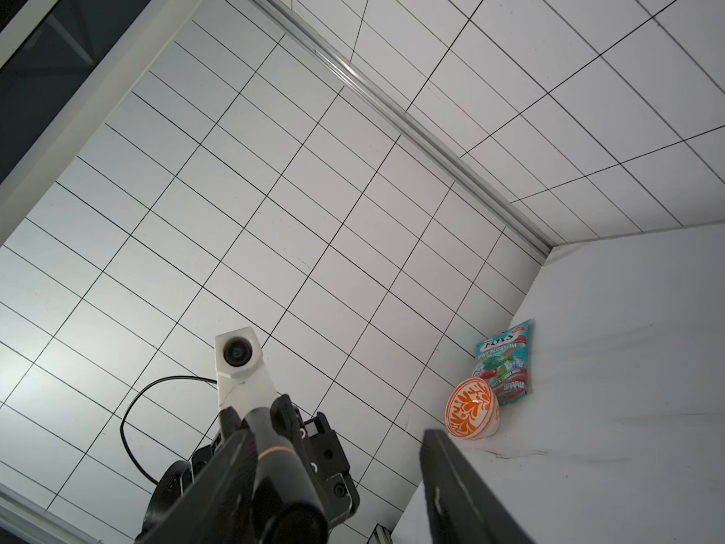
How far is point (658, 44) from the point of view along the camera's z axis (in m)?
0.376

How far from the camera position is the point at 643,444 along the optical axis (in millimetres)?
404

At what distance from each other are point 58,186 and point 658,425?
40.26 inches

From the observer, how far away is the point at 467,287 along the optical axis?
30.30 inches

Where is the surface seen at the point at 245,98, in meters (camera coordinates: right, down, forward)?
(-0.260, -0.355, 0.649)

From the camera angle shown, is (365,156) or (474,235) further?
(474,235)

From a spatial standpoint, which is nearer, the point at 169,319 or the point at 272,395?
the point at 272,395

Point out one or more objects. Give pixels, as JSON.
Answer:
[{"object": "lipstick", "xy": [287, 472]}]

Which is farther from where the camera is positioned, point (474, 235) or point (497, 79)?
point (474, 235)

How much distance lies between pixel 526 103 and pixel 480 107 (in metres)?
0.082

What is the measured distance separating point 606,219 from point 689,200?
4.89 inches

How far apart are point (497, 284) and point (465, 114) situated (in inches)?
15.16

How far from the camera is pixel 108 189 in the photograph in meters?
0.570

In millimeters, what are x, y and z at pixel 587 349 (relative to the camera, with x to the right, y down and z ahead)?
(368, 120, 538)

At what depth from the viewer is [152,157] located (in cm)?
59.4

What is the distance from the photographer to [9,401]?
1.681 feet

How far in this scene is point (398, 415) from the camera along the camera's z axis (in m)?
0.711

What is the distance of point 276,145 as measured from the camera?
663 millimetres
